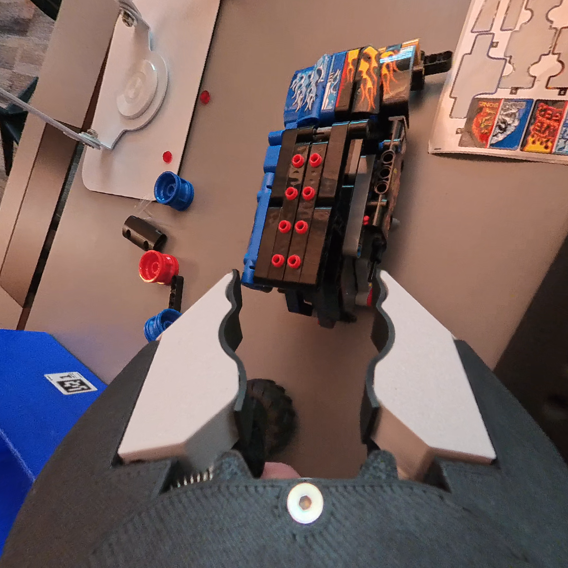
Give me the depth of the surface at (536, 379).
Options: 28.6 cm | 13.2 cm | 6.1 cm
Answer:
13.2 cm
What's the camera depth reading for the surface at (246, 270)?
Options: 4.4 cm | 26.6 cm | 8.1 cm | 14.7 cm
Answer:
14.7 cm
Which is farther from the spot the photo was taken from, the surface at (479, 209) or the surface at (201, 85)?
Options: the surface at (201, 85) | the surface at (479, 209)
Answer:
the surface at (201, 85)
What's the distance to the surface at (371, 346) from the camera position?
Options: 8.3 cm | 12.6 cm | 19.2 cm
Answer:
19.2 cm
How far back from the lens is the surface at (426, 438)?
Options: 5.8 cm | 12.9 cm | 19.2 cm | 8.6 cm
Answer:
5.8 cm
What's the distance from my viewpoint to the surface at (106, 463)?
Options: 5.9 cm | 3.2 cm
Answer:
5.9 cm
